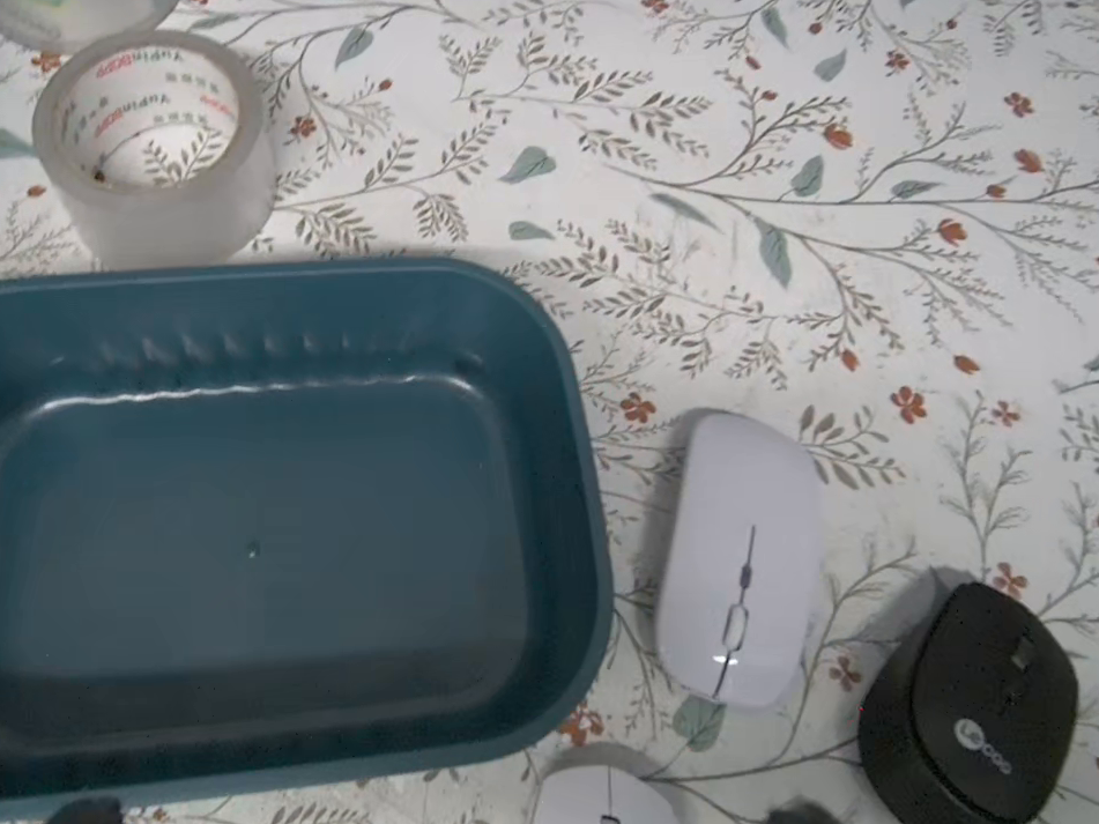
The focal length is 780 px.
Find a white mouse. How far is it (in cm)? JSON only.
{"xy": [739, 563], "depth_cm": 30.1}
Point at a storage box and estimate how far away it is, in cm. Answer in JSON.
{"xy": [205, 537], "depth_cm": 30.8}
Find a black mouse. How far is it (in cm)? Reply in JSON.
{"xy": [963, 720], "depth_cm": 28.0}
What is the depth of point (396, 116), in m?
0.406
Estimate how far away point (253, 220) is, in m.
0.360
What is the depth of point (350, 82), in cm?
41.3
